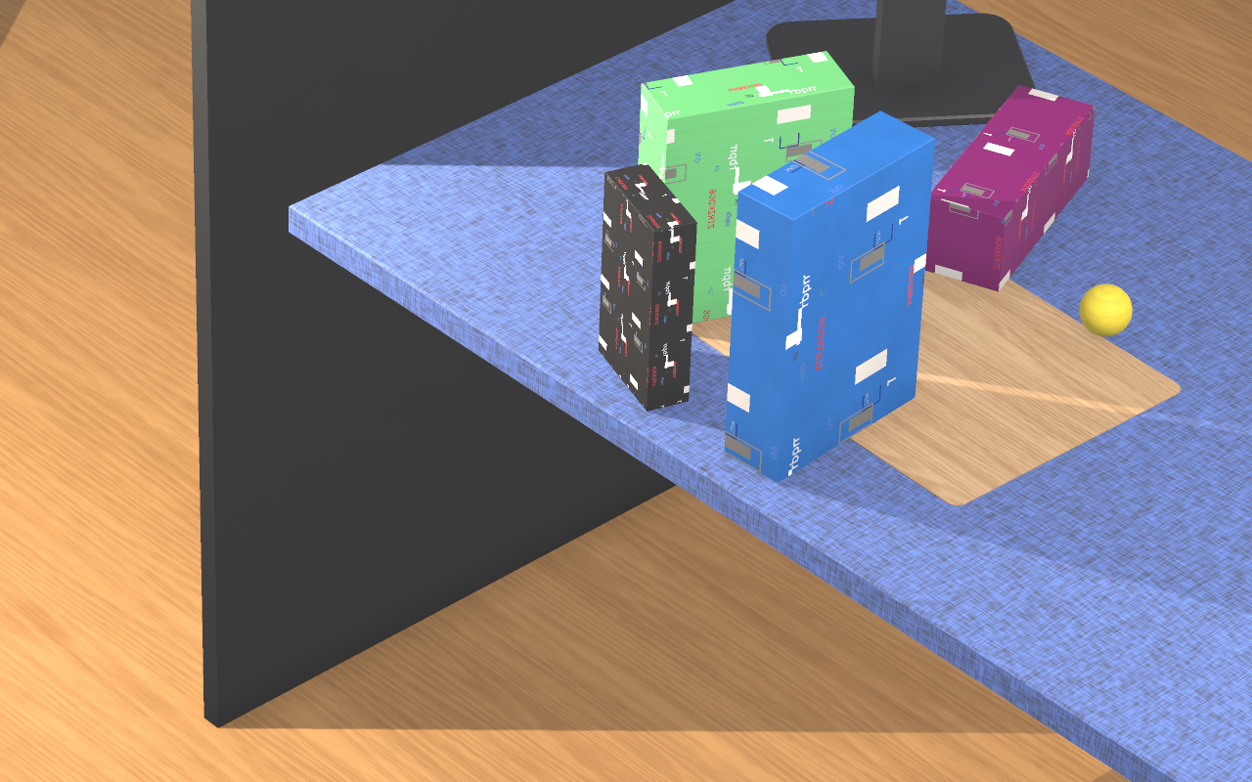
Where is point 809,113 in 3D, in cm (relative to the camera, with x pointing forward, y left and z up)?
(413.9, -14.5, 22.0)

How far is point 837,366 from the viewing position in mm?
4033

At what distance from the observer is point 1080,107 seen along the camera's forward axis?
172.02 inches

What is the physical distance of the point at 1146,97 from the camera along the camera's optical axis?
568.3 centimetres

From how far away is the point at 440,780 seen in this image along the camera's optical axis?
184.67 inches

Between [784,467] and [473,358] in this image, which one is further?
[473,358]

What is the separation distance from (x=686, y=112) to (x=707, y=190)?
76 millimetres

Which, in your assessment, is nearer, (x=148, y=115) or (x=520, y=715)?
(x=520, y=715)

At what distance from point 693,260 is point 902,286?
0.163 m

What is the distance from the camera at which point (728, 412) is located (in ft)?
13.276

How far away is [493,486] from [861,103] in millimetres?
605

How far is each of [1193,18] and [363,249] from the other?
5.835 ft

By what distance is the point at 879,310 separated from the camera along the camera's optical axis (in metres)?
4.045

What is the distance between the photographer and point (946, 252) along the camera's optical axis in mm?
4270

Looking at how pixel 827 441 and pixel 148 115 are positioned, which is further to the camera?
pixel 148 115

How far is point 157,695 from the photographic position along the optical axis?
477.7cm

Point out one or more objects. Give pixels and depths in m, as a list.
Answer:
- monitor [916, 61]: 4.496 m

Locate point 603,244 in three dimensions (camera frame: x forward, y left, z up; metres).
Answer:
(4.119, 0.017, 0.115)
